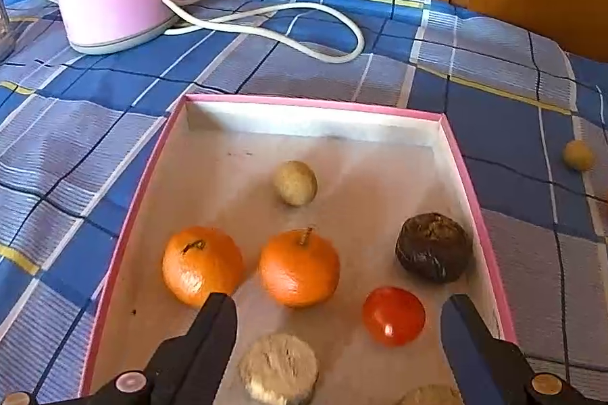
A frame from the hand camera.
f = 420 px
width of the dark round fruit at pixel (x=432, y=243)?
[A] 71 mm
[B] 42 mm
[B]
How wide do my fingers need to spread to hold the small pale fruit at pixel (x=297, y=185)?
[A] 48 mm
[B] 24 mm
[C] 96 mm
[B]
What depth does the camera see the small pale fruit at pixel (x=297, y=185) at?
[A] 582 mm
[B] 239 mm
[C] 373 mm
[B]
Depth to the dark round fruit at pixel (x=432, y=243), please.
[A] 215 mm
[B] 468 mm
[A]
